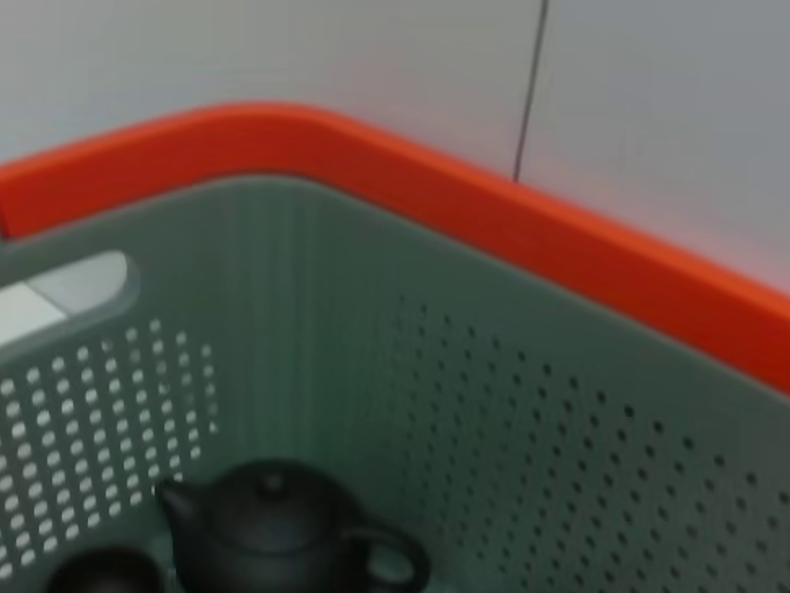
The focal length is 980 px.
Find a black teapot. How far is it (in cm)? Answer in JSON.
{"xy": [272, 541], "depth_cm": 40.0}
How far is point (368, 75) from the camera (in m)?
0.346
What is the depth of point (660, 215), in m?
0.289
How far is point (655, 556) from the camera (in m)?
0.336
